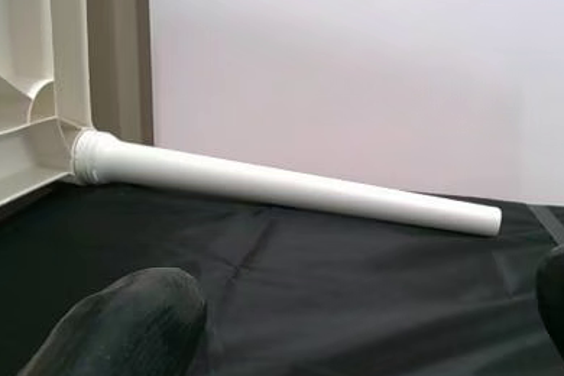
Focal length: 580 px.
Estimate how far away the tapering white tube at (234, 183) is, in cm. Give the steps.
Actual size ≈ 39.0 cm
Endpoints: (73, 153), (496, 233)
Size in the image = sqrt((496 - 73)^2 + (233 - 153)^2) = 430 px
Distance from the camera = focal length * actual size / size in the image = 580 * 39.0 / 430 = 52.6 cm
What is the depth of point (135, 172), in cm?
54.2
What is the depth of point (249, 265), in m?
0.426
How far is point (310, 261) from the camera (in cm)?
44.4
